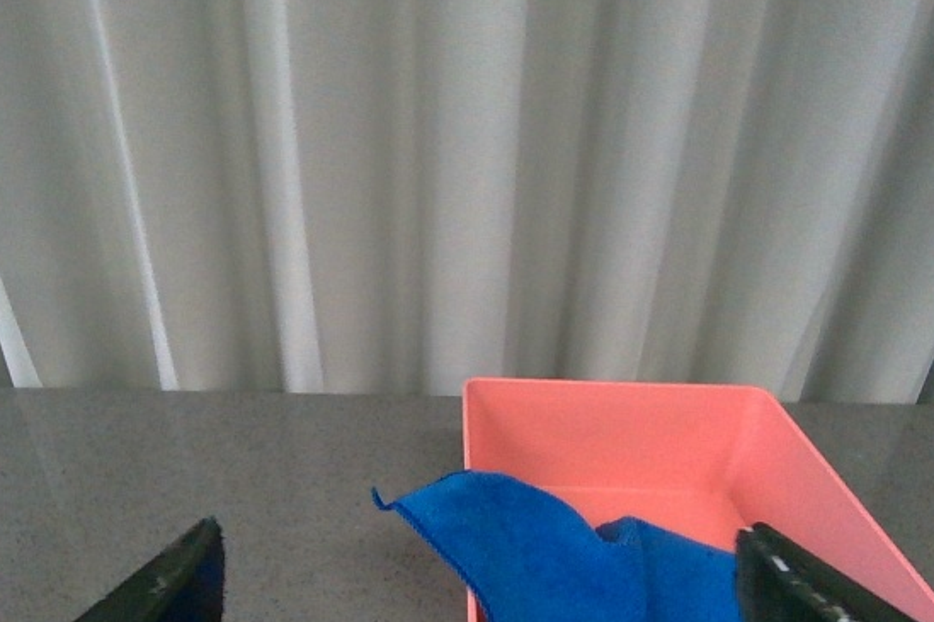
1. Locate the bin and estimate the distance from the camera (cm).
x=820, y=464, 44.3 cm
